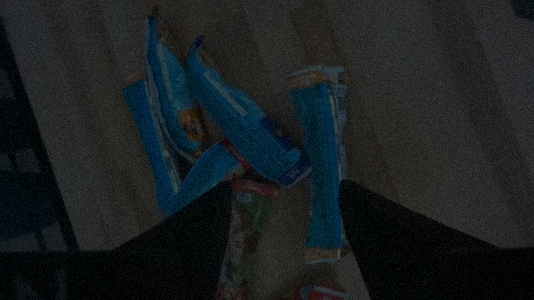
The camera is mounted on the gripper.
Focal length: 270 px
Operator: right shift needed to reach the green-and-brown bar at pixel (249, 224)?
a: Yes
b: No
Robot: b: No
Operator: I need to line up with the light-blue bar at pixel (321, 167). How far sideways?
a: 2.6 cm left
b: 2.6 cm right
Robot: b: 2.6 cm right
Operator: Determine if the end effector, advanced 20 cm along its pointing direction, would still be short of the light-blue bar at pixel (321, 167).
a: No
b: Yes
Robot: a: No
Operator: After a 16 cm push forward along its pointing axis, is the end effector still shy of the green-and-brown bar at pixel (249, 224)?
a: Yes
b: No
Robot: b: No
